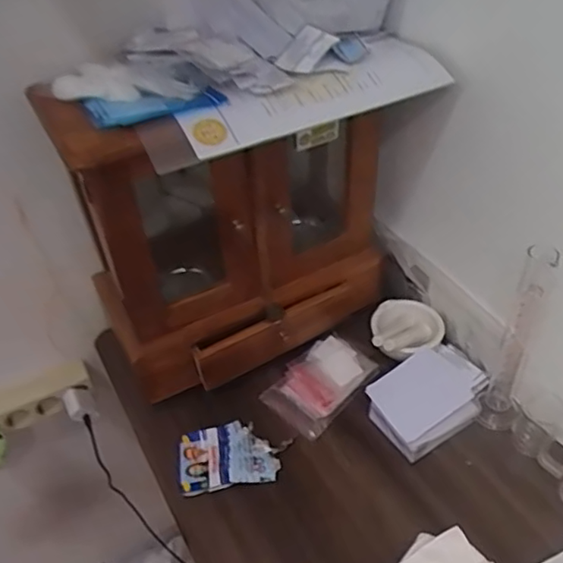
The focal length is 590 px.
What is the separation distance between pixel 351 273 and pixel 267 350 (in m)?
0.163

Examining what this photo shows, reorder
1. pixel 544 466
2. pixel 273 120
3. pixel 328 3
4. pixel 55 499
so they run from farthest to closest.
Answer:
pixel 55 499 → pixel 544 466 → pixel 328 3 → pixel 273 120

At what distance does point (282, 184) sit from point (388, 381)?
29.3 cm

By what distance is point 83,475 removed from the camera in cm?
111.9

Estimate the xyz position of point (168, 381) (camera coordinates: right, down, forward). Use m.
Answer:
(-0.149, 0.132, 0.781)

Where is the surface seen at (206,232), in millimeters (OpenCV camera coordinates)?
(-111, -72, 872)

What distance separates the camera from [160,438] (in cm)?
78.3

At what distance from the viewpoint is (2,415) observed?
2.945 ft

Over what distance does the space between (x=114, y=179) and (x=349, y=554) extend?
46.3cm

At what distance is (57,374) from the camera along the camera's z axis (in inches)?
35.04

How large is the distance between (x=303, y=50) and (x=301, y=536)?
1.729 feet

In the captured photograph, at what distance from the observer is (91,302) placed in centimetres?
90.1

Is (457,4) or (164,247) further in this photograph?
(164,247)

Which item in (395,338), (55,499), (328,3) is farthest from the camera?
(55,499)

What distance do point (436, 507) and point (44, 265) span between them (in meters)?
0.613

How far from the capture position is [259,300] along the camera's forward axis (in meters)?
0.794

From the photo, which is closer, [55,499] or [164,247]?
[164,247]

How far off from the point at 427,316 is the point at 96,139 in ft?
1.786

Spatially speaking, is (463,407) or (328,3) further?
(463,407)

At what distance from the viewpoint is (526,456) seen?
737mm

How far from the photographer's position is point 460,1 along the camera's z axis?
60.3 centimetres

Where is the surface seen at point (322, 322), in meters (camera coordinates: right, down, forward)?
(0.059, 0.059, 0.855)

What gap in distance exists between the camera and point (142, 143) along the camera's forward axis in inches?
21.69
